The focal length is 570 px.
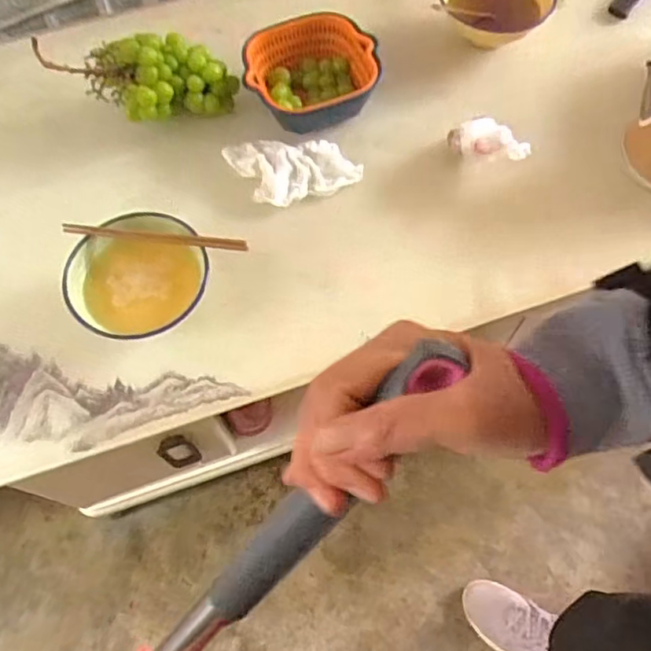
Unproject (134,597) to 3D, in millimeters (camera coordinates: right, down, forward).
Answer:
(-338, 484, 1015)

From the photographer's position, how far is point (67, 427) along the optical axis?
69.7 cm

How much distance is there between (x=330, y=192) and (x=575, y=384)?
0.64m

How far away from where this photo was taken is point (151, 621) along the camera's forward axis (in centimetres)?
100.5

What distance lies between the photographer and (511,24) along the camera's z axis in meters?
1.00

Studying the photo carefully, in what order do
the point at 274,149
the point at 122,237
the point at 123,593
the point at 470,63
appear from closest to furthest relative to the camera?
the point at 122,237, the point at 274,149, the point at 470,63, the point at 123,593

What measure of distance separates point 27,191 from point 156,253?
274 mm

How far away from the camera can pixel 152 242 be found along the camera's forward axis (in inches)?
28.48

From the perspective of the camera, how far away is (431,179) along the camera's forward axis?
2.686ft

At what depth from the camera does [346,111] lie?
0.86 metres

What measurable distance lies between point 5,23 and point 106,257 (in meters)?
0.82

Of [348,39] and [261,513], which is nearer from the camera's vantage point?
[348,39]

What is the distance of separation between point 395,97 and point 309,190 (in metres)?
0.23

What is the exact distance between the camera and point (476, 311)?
74.7cm

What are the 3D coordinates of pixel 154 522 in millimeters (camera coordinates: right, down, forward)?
(-340, 391, 1137)

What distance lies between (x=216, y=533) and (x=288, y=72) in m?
0.82

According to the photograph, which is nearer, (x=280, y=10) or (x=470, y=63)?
(x=470, y=63)

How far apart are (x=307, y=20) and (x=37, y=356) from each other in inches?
24.36

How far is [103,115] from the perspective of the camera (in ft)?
2.92

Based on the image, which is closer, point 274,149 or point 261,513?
point 274,149

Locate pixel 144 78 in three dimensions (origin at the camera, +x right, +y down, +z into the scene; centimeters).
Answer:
(-25.9, -35.4, 81.8)

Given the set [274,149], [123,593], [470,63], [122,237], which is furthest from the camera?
[123,593]

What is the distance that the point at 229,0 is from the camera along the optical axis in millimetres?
1050
